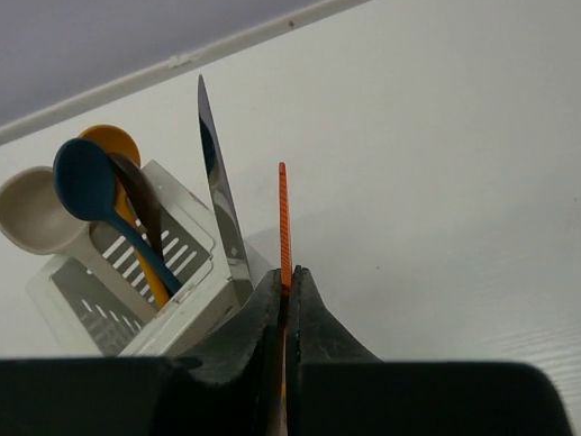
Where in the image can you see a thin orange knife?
[282,215]

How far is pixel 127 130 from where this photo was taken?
0.50m

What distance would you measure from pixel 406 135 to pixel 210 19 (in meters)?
0.28

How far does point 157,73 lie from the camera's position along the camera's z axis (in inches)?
21.14

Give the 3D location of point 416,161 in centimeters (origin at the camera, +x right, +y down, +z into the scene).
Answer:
(10.4, -4.7, 36.2)

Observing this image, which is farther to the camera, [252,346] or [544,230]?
[544,230]

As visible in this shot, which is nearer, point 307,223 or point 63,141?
point 307,223

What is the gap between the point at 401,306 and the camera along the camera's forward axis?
315 mm

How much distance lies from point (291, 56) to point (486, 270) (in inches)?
11.43

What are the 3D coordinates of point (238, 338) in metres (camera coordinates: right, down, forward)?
(-0.010, 0.024, 0.089)

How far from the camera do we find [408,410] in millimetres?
31

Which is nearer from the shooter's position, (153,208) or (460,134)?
(153,208)

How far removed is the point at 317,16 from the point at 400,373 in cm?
51.7

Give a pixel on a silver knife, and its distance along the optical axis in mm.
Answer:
(219, 191), 191 mm

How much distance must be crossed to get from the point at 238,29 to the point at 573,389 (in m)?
0.48

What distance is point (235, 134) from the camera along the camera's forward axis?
440 mm

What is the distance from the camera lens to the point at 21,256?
0.46m

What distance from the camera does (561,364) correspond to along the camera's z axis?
26.7 cm

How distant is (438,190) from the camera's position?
0.34 meters
